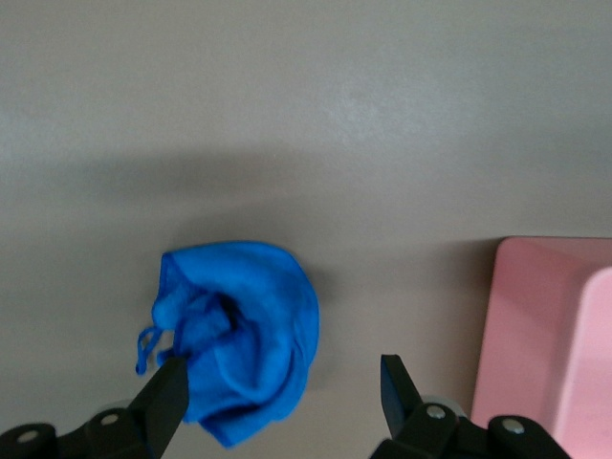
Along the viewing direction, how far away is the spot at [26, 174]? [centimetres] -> About 27 centimetres
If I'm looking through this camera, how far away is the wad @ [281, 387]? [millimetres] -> About 258 millimetres
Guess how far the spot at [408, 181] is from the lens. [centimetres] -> About 28 centimetres
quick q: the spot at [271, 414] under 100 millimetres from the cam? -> No
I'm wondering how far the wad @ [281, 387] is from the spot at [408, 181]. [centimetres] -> About 18 centimetres
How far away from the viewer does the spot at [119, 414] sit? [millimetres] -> About 109 millimetres
